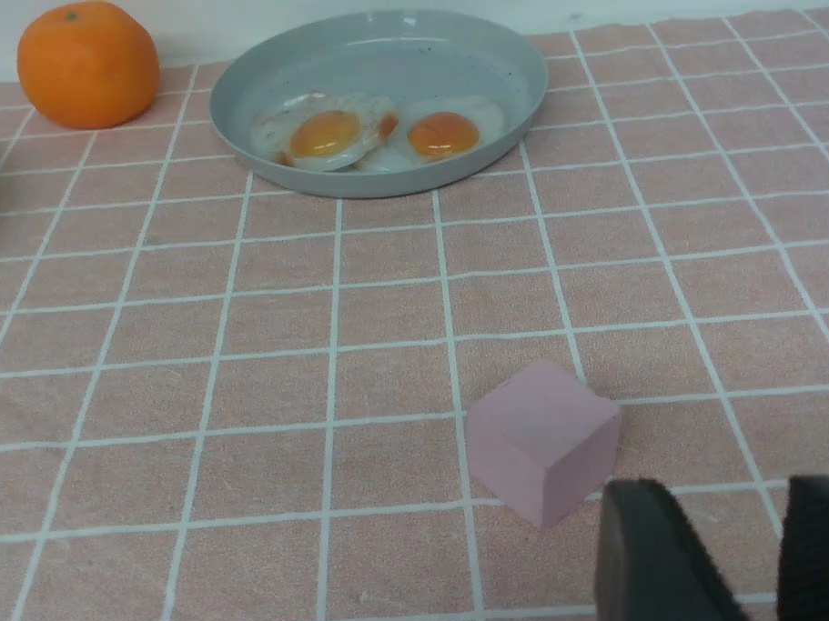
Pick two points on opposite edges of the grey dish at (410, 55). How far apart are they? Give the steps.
Real span: about 18.1 cm
Edge pixels: (212, 119), (546, 89)
Span in the image = sqrt((546 - 212)^2 + (119 - 89)^2) = 335 px
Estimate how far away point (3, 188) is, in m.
0.45
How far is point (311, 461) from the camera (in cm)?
29.1
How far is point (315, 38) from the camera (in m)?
0.51
